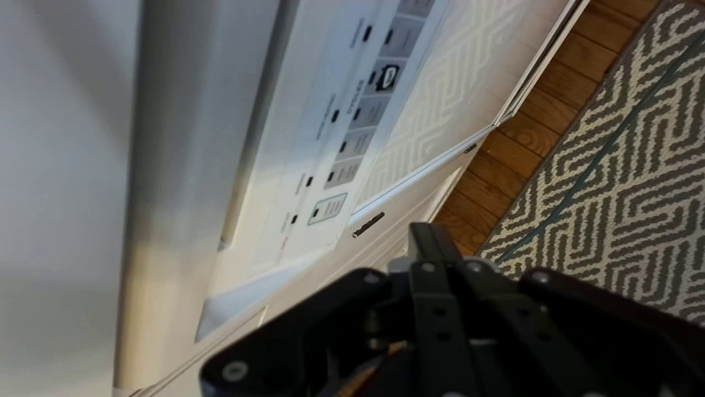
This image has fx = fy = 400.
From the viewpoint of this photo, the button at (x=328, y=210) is 23.4 cm away.
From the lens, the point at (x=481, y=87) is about 41.1 cm away.
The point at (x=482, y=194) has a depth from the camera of 91.1 cm.
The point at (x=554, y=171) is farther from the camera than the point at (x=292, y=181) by 63.3 cm.
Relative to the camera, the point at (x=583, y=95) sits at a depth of 76.7 cm.
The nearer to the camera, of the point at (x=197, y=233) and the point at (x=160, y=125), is the point at (x=160, y=125).
